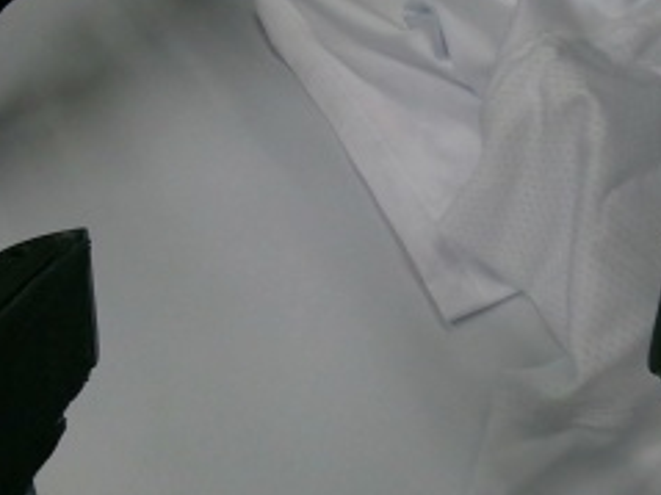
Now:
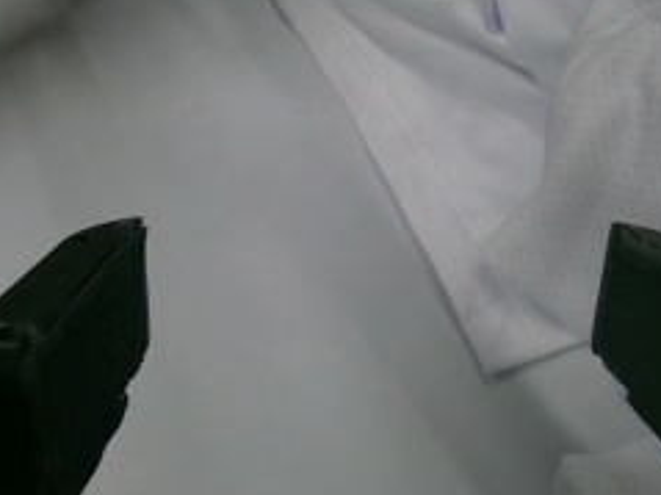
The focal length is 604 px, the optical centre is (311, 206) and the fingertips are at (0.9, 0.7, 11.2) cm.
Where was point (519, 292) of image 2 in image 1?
[468, 256]
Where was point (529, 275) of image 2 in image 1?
[474, 242]
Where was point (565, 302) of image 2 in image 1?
[502, 261]
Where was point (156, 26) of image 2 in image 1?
[168, 64]
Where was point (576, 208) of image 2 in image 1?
[502, 187]
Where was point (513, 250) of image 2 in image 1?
[460, 224]
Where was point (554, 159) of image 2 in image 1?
[483, 150]
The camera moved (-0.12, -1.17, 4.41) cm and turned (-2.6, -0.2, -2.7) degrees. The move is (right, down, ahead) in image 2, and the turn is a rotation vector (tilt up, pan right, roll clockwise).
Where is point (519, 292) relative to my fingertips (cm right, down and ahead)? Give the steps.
Match in image 1: (468, 256)
Lens distortion: small
Corrected for the turn = (468, 256) rotated by (2.6, 0.2, 2.7) degrees = (468, 236)
Disparity in y = 236 - 292 = -56 px
Pixels from centre = 236 - 206 = 30 px
Depth = (focal length · move down - pixels from centre · move ahead) / disparity = (604 · (-1.17) - 30 · 4.41) / (-56) = (-706.68 - 132.3) / (-56) = -838.98 / (-56) = 15.0 cm
Right of the camera = (x - centre x) · depth / focal length = (519 - 311) · 15.0 / 604 = 5.2 cm
Down from the camera = (y - centre y) · depth / focal length = (292 - 206) · 15.0 / 604 = 2.1 cm
From the fingertips = (right, down, depth) - fingertips = (5.2, 2.1, 15.0) - (0.9, 0.7, 11.2) = (4.3, 1.4, 3.8) cm
Would the fingertips close on that exact spot? no
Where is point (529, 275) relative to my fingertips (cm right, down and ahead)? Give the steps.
Match in image 1: (474, 242)
Lens distortion: small
Corrected for the turn = (474, 242) rotated by (2.6, 0.2, 2.7) degrees = (475, 222)
Disparity in x = 475 - 529 = -54 px
Pixels from centre = 475 - 311 = 164 px
Depth = (focal length · move right - pixels from centre · move ahead) / disparity = (604 · (-0.12) - 164 · 4.41) / (-54) = (-72.48 - 723.24) / (-54) = -795.72 / (-54) = 14.7 cm
Right of the camera = (x - centre x) · depth / focal length = (529 - 311) · 14.7 / 604 = 5.3 cm
Down from the camera = (y - centre y) · depth / focal length = (275 - 206) · 14.7 / 604 = 1.7 cm
From the fingertips = (right, down, depth) - fingertips = (5.3, 1.7, 14.7) - (0.9, 0.7, 11.2) = (4.4, 1.0, 3.5) cm
Would the fingertips close on that exact spot? no
